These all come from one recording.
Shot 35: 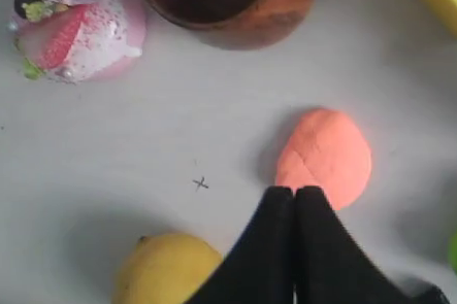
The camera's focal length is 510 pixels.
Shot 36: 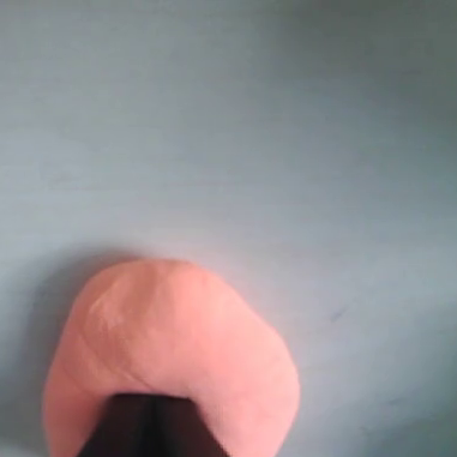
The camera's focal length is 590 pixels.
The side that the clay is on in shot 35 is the right.
